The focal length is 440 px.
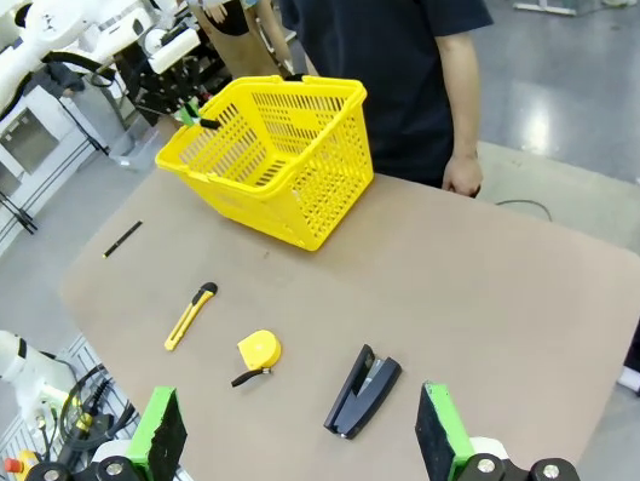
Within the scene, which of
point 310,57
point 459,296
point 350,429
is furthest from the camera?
point 310,57

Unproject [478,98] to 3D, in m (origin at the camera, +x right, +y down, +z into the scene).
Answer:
(0.317, -0.282, 0.809)

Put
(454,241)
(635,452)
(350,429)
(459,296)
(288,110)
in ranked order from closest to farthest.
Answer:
(350,429) < (459,296) < (454,241) < (288,110) < (635,452)

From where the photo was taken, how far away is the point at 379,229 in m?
0.720

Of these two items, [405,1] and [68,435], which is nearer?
[405,1]

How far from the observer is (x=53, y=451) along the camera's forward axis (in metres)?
0.822

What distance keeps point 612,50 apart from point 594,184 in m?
1.261

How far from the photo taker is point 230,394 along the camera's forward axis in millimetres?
624

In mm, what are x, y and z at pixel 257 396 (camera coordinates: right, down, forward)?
(-90, 226, 605)

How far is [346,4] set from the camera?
2.357 feet

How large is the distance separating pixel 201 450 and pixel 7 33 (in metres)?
4.356

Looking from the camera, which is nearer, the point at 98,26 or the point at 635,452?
the point at 98,26

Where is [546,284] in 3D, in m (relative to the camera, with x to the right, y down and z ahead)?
(0.307, 0.056, 0.541)

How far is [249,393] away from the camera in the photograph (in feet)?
2.012

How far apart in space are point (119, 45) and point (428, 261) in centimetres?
54.1

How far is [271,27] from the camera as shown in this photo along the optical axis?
8.517ft

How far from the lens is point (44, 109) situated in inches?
142.49

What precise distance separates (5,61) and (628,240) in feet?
6.495

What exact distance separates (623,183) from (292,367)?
1.772m

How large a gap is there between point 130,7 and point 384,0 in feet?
1.382

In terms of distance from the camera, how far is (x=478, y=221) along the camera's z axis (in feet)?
2.137

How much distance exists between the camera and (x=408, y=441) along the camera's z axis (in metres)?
0.484

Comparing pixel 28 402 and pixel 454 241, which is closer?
pixel 454 241
